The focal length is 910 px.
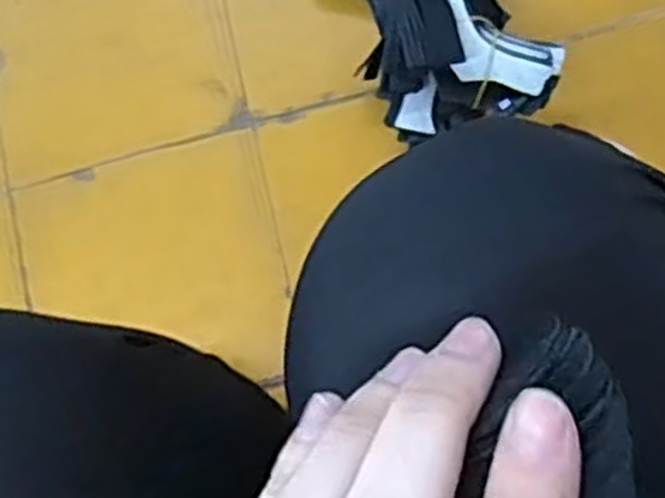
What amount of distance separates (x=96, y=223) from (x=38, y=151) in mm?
82

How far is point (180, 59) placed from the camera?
0.74 metres

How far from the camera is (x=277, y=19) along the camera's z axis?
28.87 inches

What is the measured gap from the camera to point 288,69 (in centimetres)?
72.9

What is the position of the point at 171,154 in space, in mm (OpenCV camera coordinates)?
(-124, -76, 734)

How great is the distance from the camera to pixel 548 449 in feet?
0.50

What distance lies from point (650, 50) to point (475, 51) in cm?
15.7

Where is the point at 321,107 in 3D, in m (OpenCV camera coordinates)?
(-0.008, -0.112, 0.721)

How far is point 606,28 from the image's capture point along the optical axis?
69.1 centimetres

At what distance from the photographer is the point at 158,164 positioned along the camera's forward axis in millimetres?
734

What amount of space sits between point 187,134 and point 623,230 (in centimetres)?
55.3

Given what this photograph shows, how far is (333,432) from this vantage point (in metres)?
0.18

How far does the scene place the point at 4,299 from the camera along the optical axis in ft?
2.46

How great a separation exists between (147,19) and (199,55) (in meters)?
0.06

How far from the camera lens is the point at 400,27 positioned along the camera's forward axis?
65.0cm

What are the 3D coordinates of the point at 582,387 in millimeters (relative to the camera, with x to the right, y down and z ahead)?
(46, 25, 167)
